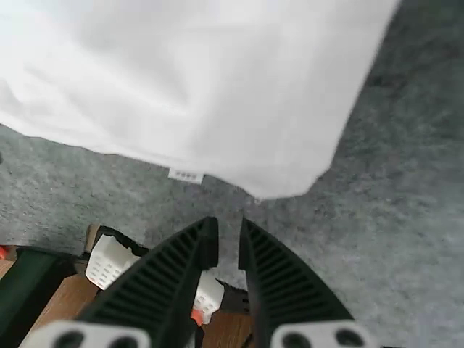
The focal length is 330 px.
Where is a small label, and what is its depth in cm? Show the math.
Location: (185, 175)
Opposite edges: (169, 173), (202, 179)
Span in the image = √((202 - 169)² + (179 - 173)²) = 34 px
Physical span ≈ 1.8 cm
Distance from the camera = focal length · physical span / span in the image = 330 · 1.8 / 34 = 17.5 cm
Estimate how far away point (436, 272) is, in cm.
17.4
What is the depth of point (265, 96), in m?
0.12
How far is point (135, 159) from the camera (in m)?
0.17
